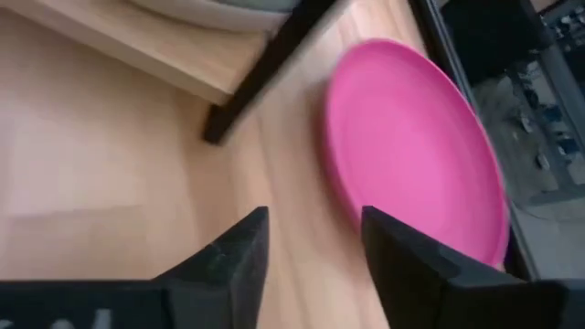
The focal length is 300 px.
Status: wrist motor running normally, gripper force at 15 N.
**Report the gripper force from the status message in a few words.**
15 N

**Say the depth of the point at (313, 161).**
19.9 cm

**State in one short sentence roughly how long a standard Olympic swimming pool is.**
An Olympic swimming pool is 50 metres long.

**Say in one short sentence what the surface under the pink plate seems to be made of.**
It seems to be made of wood.

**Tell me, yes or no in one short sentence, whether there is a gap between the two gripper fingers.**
Yes, there is a gap between the two fingers.

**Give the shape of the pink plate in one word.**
Round

